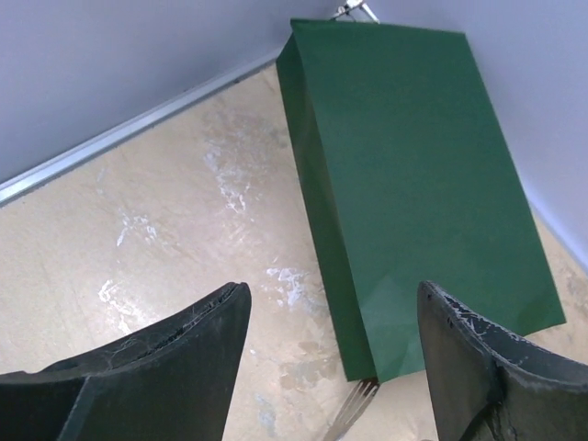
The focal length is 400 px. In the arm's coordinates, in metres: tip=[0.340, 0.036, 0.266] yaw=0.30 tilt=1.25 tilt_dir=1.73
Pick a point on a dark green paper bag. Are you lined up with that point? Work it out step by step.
Dark green paper bag: at (418, 209)
Where the gripper would land if it went straight down: (237, 343)
Offset right in the picture ≈ 0.152 m
Offset up in the picture ≈ 0.128 m
Picture right, in the arm's axes = (cos(yaw), sin(yaw)) = (cos(0.30), sin(0.30)) = (0.955, 0.296)
Picture up, in the arm's axes = (-sin(yaw), cos(yaw)) = (-0.296, 0.955)
Move = offset right · picture right + offset up · picture up = 0.152 · (0.955, 0.296) + 0.128 · (-0.296, 0.955) = (0.107, 0.167) m
Goal = tip + move = (0.340, 0.036) + (0.107, 0.167) = (0.447, 0.203) m
Length of the move = √(0.107² + 0.167²) = 0.198 m
Lined up (within 0.02 m)? 0.198 ≥ 0.02, so no
